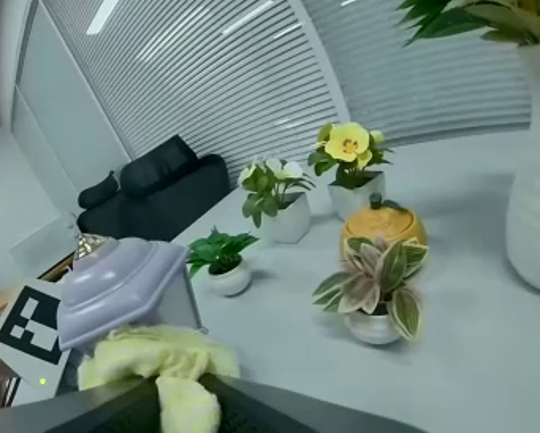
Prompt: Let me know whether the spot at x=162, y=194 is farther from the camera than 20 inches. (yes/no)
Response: Yes.

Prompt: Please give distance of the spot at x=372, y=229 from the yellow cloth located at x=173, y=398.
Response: 9.8 inches.

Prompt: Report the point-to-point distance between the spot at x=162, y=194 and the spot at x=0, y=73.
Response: 105.3 inches.

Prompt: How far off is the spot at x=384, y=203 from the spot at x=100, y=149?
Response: 65.5 inches.

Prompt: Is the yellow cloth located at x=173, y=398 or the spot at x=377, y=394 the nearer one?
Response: The yellow cloth located at x=173, y=398.

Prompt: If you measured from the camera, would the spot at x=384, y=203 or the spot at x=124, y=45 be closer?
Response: The spot at x=384, y=203.

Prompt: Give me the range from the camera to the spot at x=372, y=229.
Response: 10.5 inches.

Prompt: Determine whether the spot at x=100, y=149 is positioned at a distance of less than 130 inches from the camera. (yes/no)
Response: Yes.

